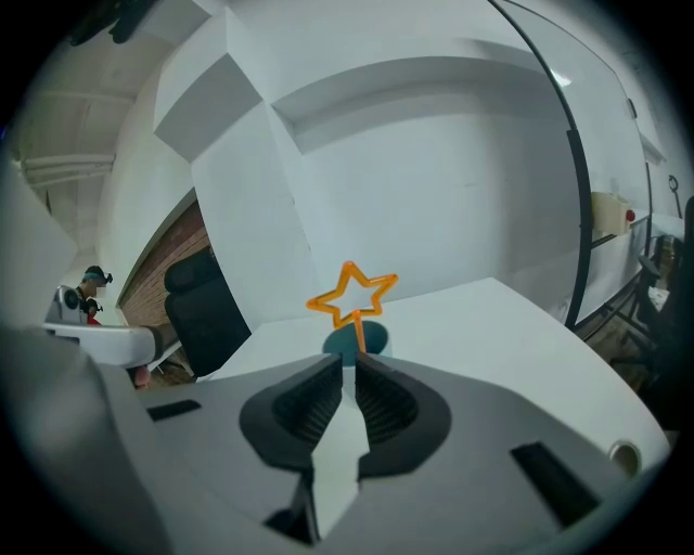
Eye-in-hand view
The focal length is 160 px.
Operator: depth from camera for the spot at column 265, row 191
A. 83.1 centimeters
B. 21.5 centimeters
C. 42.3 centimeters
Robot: C. 42.3 centimeters
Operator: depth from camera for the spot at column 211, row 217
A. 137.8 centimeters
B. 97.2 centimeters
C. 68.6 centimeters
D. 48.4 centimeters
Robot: D. 48.4 centimeters
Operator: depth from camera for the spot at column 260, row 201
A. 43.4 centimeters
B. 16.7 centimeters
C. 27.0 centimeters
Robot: A. 43.4 centimeters
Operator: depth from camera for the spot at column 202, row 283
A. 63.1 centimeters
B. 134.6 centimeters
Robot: A. 63.1 centimeters
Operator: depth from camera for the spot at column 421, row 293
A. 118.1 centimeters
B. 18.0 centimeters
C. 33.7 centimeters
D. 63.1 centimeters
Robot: D. 63.1 centimeters
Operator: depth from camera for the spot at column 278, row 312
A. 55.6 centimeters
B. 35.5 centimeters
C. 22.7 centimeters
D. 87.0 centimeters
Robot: A. 55.6 centimeters
